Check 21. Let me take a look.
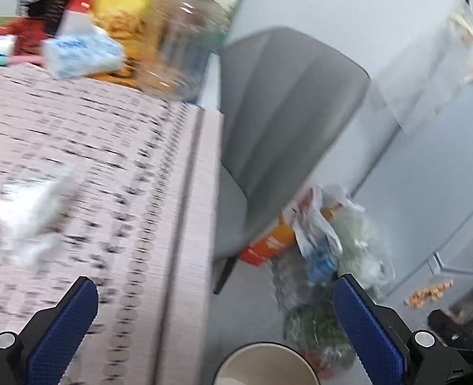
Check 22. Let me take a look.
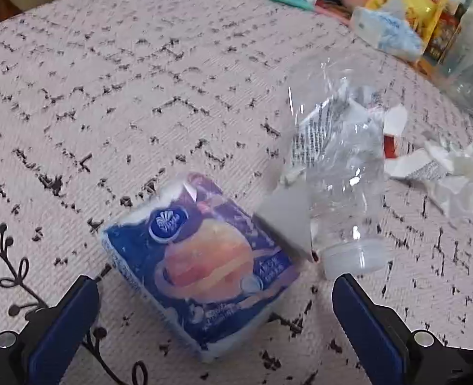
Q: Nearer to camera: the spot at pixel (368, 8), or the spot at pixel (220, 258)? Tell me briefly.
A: Looks like the spot at pixel (220, 258).
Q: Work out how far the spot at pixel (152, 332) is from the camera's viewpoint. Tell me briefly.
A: 0.108 m from the camera.
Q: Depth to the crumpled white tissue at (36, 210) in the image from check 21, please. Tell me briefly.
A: Around 0.181 m.
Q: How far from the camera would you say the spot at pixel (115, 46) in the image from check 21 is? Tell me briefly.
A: Roughly 0.464 m.
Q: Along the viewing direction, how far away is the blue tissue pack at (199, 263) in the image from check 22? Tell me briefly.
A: Roughly 0.114 m.
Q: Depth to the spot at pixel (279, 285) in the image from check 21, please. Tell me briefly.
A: Its depth is about 1.163 m.
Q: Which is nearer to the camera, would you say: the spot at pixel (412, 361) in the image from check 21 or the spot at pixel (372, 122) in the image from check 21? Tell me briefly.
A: Should be the spot at pixel (412, 361) in the image from check 21.
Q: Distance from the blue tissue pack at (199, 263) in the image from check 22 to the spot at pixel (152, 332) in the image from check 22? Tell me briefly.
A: I'd say 0.036 m.
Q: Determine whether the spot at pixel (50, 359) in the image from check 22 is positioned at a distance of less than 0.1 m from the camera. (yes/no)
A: yes
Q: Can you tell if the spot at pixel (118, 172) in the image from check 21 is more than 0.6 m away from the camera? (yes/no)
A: no
